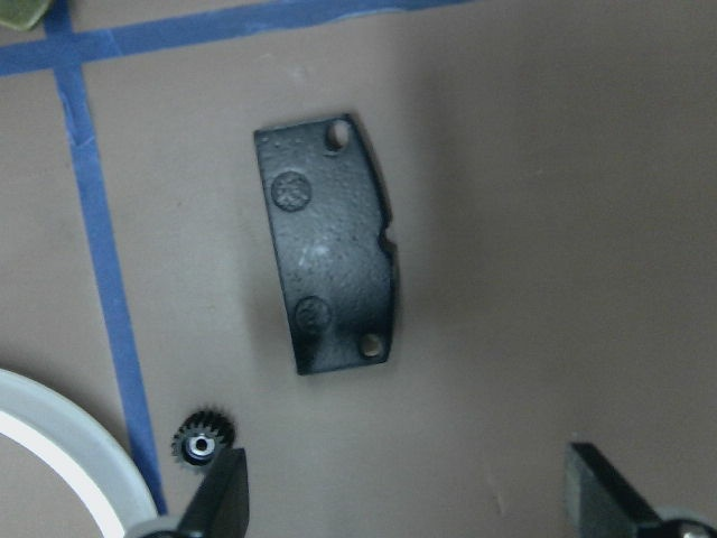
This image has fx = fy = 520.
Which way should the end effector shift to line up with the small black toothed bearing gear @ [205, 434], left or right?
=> left
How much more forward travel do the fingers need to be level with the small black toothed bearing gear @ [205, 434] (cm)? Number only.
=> 3.9
